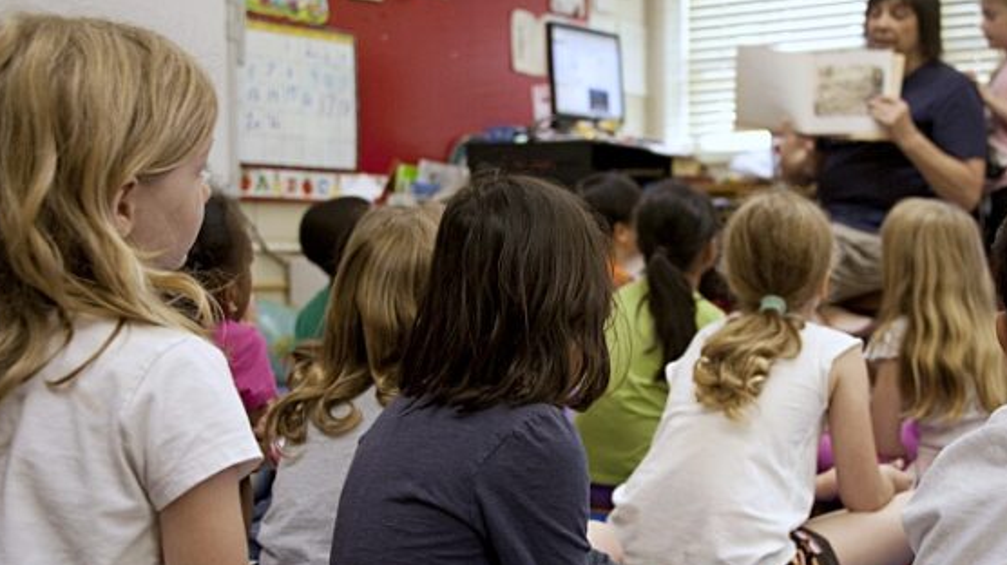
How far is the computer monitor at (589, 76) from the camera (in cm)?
445.7
